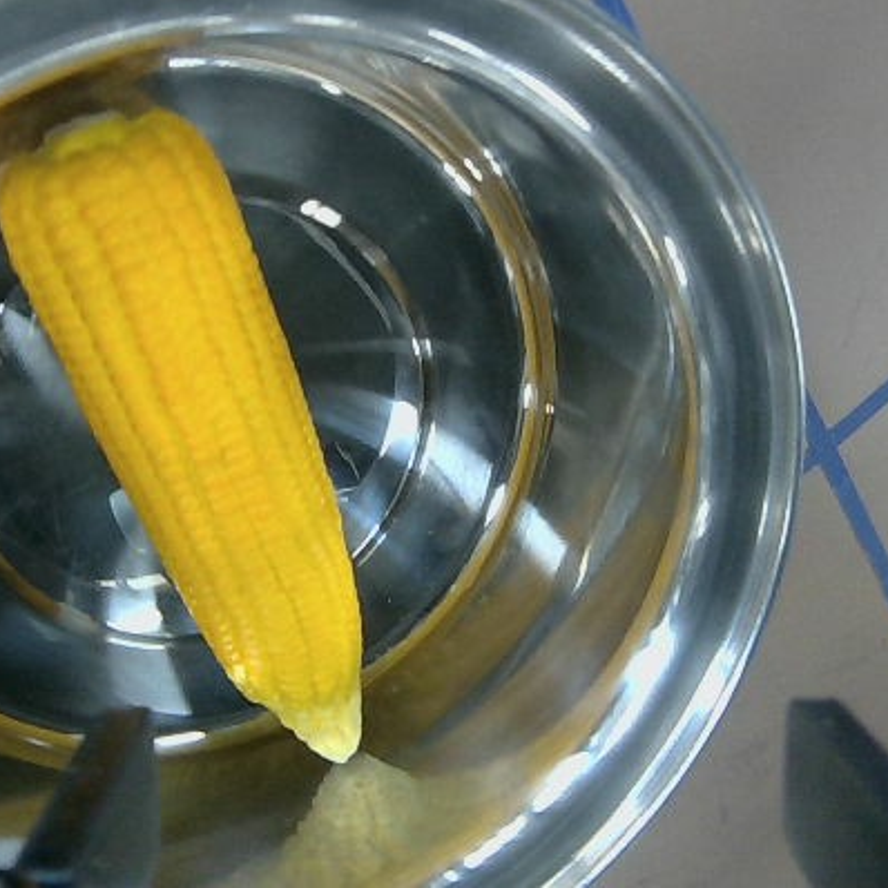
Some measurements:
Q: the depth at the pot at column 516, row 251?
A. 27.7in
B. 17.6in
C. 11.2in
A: C. 11.2in
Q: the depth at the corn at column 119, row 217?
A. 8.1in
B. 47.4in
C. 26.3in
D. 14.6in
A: A. 8.1in
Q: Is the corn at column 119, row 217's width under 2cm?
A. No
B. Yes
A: A. No
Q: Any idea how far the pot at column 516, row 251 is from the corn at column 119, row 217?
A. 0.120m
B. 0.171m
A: A. 0.120m
